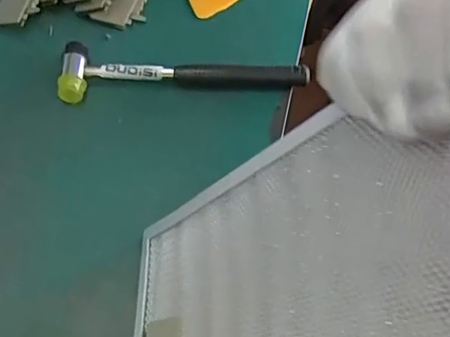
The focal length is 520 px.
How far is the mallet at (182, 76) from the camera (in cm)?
51.8
